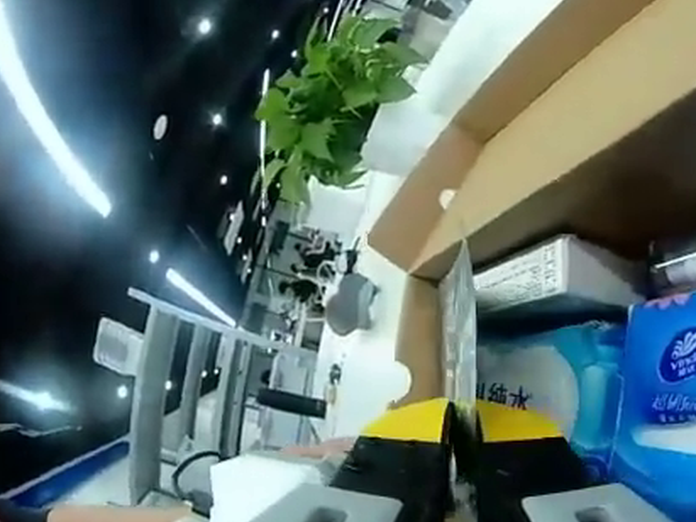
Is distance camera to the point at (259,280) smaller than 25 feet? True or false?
true

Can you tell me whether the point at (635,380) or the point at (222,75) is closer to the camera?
the point at (635,380)

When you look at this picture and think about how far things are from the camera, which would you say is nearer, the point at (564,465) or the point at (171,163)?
the point at (564,465)

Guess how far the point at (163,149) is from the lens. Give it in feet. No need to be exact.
10 feet

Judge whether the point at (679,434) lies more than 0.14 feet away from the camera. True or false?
true

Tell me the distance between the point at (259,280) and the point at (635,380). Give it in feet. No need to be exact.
19 feet

